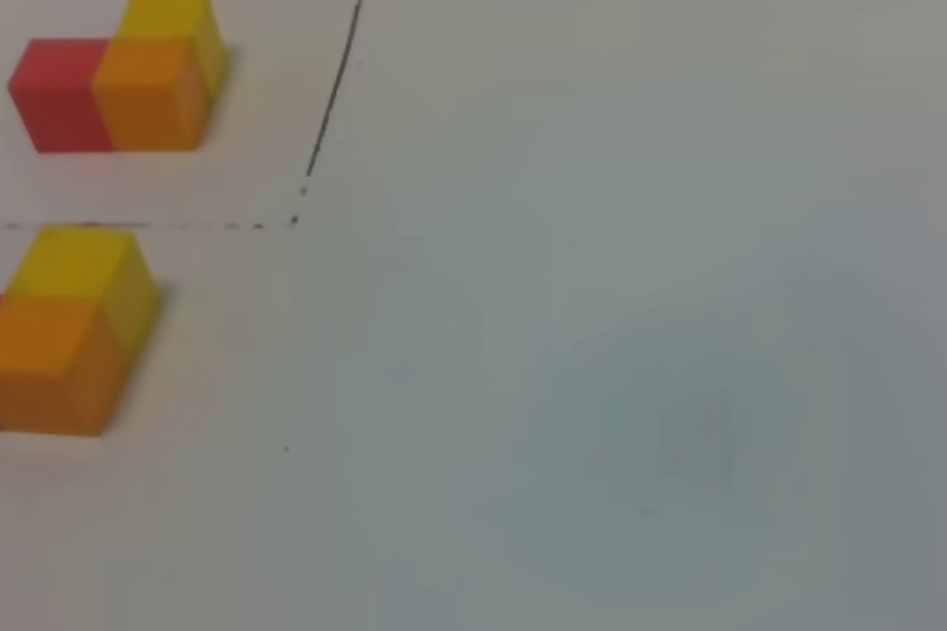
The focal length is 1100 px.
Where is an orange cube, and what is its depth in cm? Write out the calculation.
Location: (59, 359)
Opposite edges: (52, 433), (58, 303)
Apparent size = √((58 − 52)² + (433 − 303)²) = 130 px
Actual size ≈ 5.2 cm
Distance from the camera = focal length × actual size ÷ apparent size = 1100 × 5.2 ÷ 130 = 44.0 cm
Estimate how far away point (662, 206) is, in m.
0.542
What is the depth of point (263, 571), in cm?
41.7
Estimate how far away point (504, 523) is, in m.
0.427
